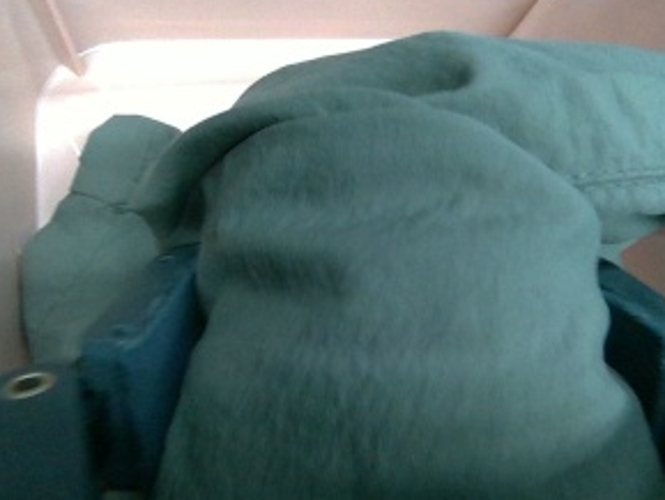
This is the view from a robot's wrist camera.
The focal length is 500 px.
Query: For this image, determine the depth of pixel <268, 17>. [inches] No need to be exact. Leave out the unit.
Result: 7
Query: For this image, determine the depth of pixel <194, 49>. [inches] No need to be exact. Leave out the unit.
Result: 7
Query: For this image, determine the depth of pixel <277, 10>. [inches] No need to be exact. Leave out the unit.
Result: 6
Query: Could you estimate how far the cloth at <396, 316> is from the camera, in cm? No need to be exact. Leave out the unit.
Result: 6
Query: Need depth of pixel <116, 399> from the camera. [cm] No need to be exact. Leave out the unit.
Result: 6
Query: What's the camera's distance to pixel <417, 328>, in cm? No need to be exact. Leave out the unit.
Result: 6
